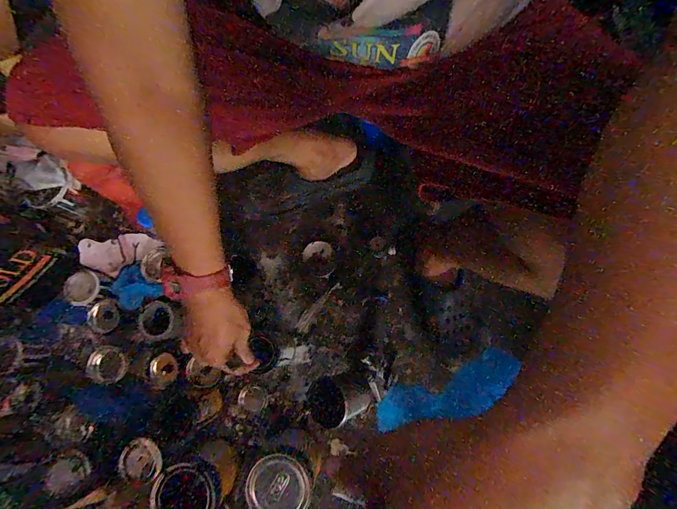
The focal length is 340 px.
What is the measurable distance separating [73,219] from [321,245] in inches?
21.33

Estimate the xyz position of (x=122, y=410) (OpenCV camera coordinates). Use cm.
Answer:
(-40.1, 29.1, 63.7)

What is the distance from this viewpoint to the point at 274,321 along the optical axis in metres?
0.729

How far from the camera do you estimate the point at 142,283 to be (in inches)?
27.41

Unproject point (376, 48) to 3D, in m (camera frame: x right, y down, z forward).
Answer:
(0.037, -0.201, 0.335)

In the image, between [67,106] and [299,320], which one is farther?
[299,320]

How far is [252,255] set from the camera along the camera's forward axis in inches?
28.90

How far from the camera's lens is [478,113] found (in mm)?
343

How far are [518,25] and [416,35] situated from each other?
8.6 centimetres

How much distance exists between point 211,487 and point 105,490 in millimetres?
162

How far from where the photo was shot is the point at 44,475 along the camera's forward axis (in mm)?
588

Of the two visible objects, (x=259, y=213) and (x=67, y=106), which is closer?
(x=67, y=106)

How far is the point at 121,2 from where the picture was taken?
243mm

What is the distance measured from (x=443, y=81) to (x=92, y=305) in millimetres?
752

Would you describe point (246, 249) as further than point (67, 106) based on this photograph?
Yes

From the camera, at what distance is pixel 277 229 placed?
74.7 centimetres

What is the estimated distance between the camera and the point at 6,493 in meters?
0.564

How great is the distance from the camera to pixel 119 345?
0.673 meters

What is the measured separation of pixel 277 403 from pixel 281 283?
0.795ft

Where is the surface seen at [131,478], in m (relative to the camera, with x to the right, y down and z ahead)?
(-0.340, 0.366, 0.561)

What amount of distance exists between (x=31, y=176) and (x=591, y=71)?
3.040 feet
